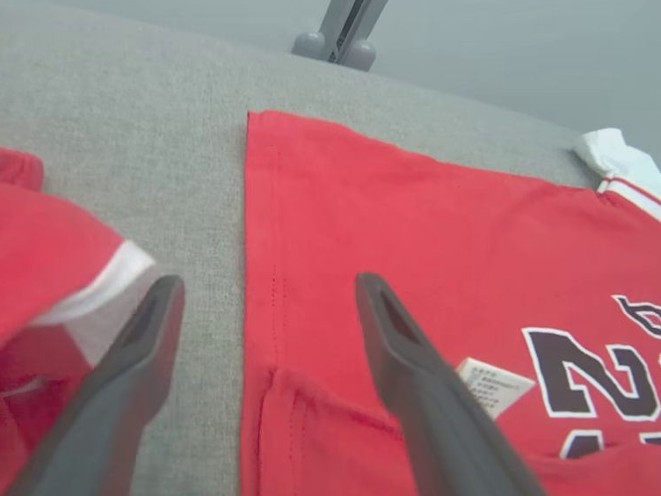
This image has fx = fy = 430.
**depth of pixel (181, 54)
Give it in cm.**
26.4 centimetres.

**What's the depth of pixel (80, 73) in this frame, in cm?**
22.2 centimetres.

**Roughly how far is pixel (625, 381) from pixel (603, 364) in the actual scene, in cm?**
1.4 centimetres.

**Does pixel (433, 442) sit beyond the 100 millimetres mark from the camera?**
Nope.

